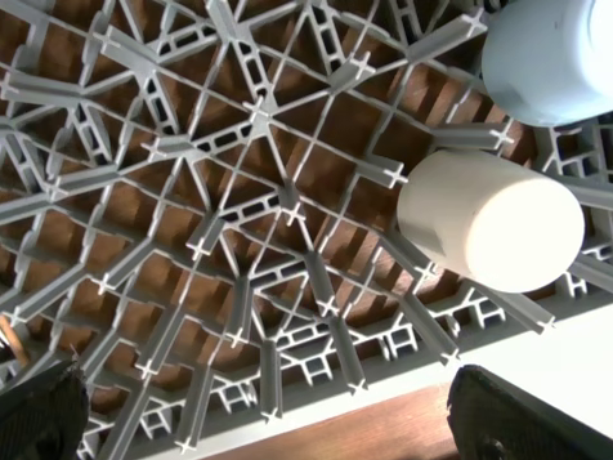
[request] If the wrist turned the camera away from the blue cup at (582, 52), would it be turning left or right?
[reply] left
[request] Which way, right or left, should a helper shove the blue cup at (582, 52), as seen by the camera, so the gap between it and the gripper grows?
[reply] right
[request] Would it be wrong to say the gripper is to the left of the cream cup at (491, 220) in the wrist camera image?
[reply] no
